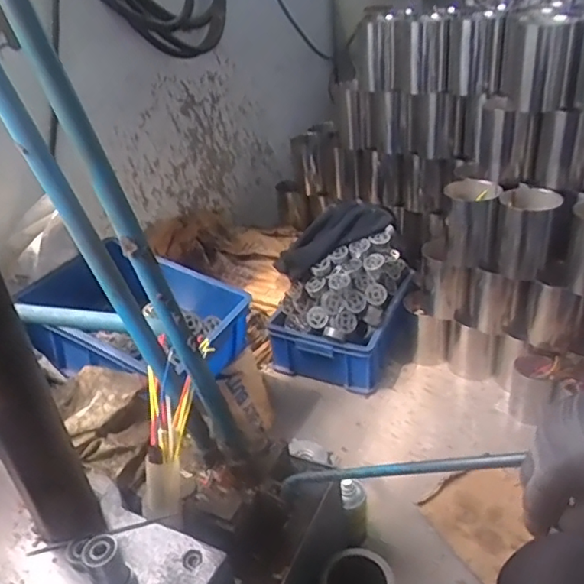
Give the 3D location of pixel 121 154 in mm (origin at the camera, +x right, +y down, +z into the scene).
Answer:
(-443, -358, 1445)

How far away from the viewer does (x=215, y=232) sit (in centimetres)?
175.4

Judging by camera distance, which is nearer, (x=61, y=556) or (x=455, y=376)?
(x=61, y=556)

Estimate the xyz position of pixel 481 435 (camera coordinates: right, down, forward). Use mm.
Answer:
(425, 322, 1251)

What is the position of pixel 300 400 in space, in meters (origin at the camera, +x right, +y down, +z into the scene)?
(0.020, 0.268, 1.369)

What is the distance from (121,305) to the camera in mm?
650

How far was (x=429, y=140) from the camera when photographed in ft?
4.731

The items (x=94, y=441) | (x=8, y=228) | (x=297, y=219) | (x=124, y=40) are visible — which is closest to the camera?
(x=94, y=441)

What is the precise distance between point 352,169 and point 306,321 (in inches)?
21.05

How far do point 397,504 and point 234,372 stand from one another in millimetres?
425

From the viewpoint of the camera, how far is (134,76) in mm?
1413

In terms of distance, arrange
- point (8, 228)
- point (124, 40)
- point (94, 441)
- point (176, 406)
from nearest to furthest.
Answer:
point (176, 406)
point (94, 441)
point (8, 228)
point (124, 40)

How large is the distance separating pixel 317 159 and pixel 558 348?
0.888m

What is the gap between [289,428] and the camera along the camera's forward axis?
4.172ft

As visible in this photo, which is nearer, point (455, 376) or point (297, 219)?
point (455, 376)

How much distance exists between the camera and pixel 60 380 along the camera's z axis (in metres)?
1.111

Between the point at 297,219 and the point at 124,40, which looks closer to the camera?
the point at 124,40

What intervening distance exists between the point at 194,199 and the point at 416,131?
71.1 cm

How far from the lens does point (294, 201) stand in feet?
6.012

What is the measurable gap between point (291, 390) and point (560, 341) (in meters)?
0.648

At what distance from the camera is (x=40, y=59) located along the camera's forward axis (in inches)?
19.73

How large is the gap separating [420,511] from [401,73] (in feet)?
3.584

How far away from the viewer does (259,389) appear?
4.160 ft
